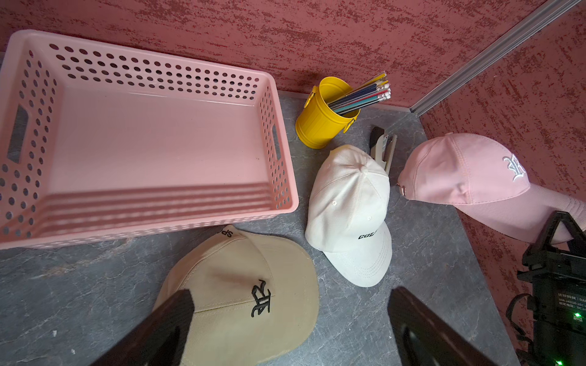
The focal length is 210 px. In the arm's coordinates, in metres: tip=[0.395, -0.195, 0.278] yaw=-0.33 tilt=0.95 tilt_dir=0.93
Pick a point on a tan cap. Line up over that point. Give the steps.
Tan cap: at (249, 276)
Where the gripper would land: (231, 287)
Gap right in the image ≈ 0.026 m
Gap up in the image ≈ 0.012 m
Image right, in the arm's axes = (cos(yaw), sin(yaw)) = (cos(-0.33), sin(-0.33)) = (0.946, -0.324)
Image up, in the arm's axes = (-sin(yaw), cos(yaw)) = (0.324, 0.946)
Move = gap right × image right + gap up × image up = 0.026 × (0.946, -0.324) + 0.012 × (0.324, 0.946) = (0.028, 0.003) m
Goal = tip + move = (0.395, -0.195) + (0.028, 0.003) = (0.423, -0.192) m
Length of the move = √(0.028² + 0.003²) = 0.028 m
Lined up to begin with (within 0.02 m)? 0.028 ≥ 0.02, so no
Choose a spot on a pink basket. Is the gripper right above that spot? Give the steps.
Pink basket: at (147, 151)
Where the gripper would land: (231, 287)
Gap right in the image ≈ -0.144 m
Gap up in the image ≈ 0.186 m
Image right, in the arm's axes = (cos(yaw), sin(yaw)) = (cos(-0.33), sin(-0.33)) = (0.946, -0.324)
Image up, in the arm's axes = (-sin(yaw), cos(yaw)) = (0.324, 0.946)
Move = gap right × image right + gap up × image up = -0.144 × (0.946, -0.324) + 0.186 × (0.324, 0.946) = (-0.076, 0.223) m
Goal = tip + move = (0.395, -0.195) + (-0.076, 0.223) = (0.319, 0.028) m
Length of the move = √((-0.076)² + 0.223²) = 0.236 m
Lined up (within 0.02 m)? 0.236 ≥ 0.02, so no
